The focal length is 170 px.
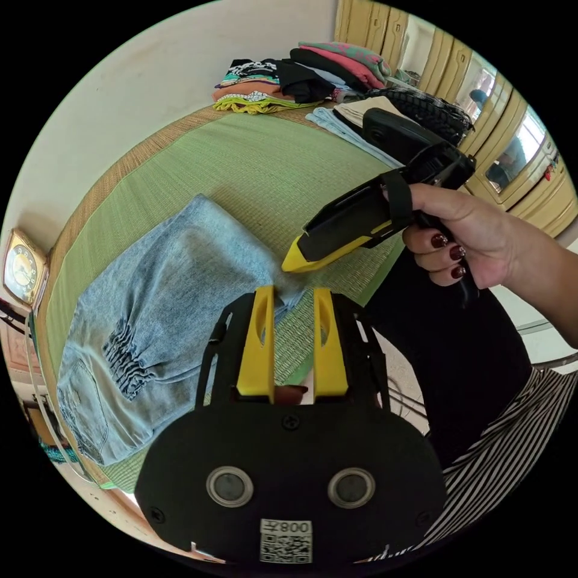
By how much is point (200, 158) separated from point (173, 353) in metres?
0.447

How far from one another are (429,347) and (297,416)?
0.850 feet

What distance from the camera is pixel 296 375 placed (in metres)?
0.186

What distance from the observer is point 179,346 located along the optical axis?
0.596 ft

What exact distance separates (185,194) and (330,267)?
32.3 centimetres

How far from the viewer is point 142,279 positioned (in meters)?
0.201

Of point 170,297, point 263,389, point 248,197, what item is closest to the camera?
point 263,389

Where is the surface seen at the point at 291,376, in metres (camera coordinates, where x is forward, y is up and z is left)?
(0.185, -0.096, 0.001)

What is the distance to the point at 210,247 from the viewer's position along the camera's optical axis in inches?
8.75

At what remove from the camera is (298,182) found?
26.9cm

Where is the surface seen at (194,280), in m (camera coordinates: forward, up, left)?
(0.204, 0.020, 0.131)

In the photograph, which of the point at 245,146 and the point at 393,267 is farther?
the point at 245,146

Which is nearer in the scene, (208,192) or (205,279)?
(205,279)

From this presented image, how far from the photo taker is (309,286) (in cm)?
21.2

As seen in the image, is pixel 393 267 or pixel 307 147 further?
pixel 307 147

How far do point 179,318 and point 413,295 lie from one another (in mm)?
324

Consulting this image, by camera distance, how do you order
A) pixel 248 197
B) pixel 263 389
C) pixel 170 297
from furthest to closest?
pixel 248 197, pixel 170 297, pixel 263 389

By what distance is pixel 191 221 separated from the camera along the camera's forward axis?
0.233 m

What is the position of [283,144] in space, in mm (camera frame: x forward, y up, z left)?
(312, 365, 21)

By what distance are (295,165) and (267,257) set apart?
0.238m

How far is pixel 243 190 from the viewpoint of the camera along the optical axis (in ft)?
0.869

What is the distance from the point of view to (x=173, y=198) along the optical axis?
269 millimetres

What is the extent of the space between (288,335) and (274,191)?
23.9cm
